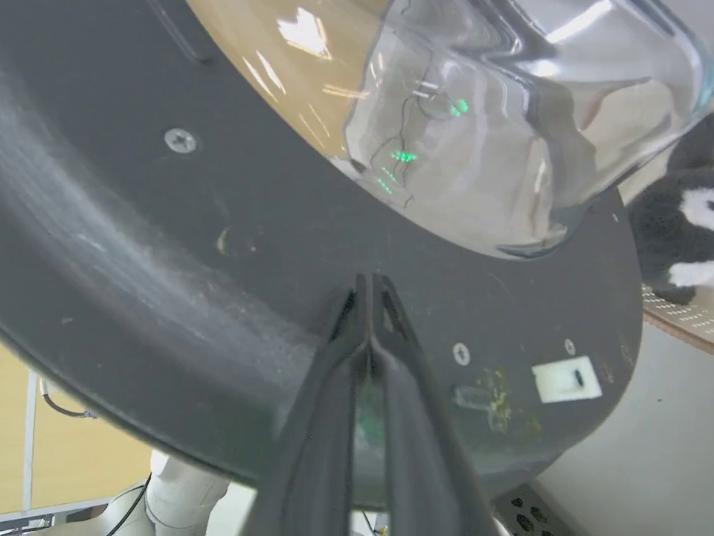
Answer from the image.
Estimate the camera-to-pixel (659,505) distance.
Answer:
~45.9cm
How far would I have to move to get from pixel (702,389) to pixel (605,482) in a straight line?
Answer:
~19.0cm
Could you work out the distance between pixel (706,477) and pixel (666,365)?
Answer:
~13.9cm
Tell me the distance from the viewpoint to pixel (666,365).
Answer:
~47.5cm
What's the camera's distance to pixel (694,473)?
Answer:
~43.6cm
